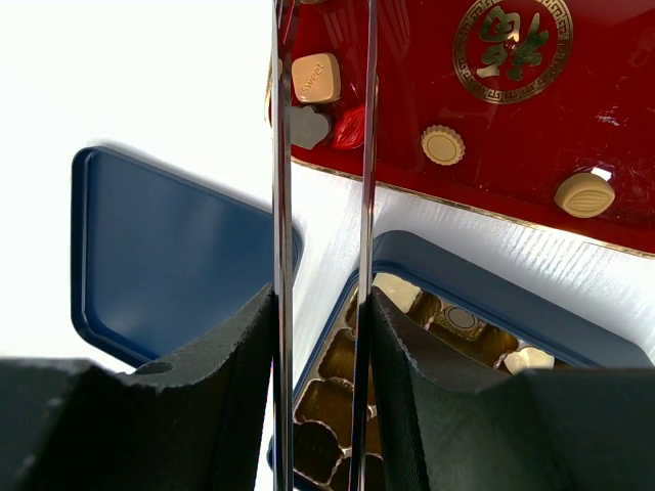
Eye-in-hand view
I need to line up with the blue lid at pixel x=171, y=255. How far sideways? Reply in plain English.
The side-to-side move that centers the gripper on the blue lid at pixel x=171, y=255 is 120 mm left.
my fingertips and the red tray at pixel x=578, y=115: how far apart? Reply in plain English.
From the end effector fingertips to the red tray it is 161 mm.
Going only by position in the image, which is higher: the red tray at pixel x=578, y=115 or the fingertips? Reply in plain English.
The red tray at pixel x=578, y=115 is higher in the image.
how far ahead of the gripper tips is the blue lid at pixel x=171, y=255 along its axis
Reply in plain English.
Moving straight along its axis, the tool tip reaches the level of the blue lid at pixel x=171, y=255 after 110 mm.
